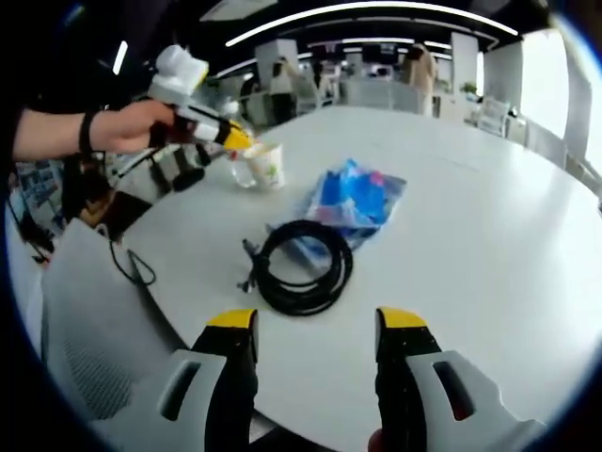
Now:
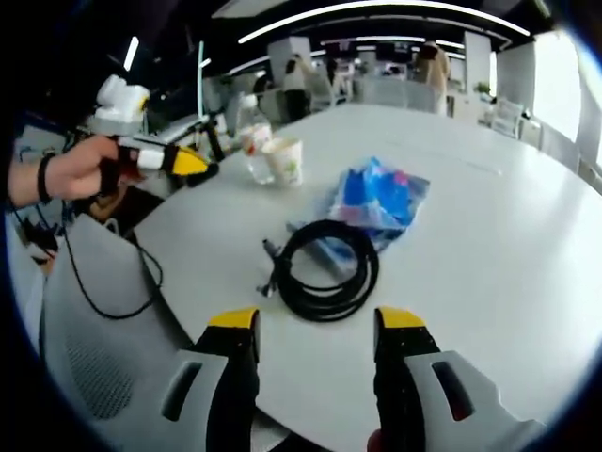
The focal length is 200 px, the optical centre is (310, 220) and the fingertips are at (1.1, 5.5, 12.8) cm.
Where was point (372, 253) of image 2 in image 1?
[346, 250]
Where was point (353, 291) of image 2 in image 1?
[328, 287]
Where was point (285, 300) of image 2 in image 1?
[264, 296]
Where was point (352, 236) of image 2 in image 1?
[326, 235]
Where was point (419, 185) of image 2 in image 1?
[396, 184]
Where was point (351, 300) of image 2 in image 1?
[325, 296]
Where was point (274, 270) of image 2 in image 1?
[253, 268]
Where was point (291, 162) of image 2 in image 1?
[270, 166]
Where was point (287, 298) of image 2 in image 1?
[265, 293]
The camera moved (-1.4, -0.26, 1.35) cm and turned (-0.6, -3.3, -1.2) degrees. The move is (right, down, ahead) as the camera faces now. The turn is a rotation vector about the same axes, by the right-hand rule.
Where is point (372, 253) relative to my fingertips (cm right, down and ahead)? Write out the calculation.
In image 1: (346, 250)
Lens distortion: too large to triangulate
Estimated depth ≈ 20.1 cm
Right of the camera ≈ 6.5 cm
Down from the camera ≈ 3.4 cm
From the fingertips = (right, down, depth) − fingertips = (6.5, 3.4, 20.1) − (1.1, 5.5, 12.8) = (5.4, -2.1, 7.3) cm
Would closing now pinch that exact spot? no
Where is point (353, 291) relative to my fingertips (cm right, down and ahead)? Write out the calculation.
In image 1: (328, 287)
Lens distortion: too large to triangulate
Estimated depth ≈ 18.0 cm
Right of the camera ≈ 4.1 cm
Down from the camera ≈ 6.8 cm
From the fingertips = (right, down, depth) − fingertips = (4.1, 6.8, 18.0) − (1.1, 5.5, 12.8) = (3.0, 1.3, 5.2) cm
Would closing now pinch that exact spot? no
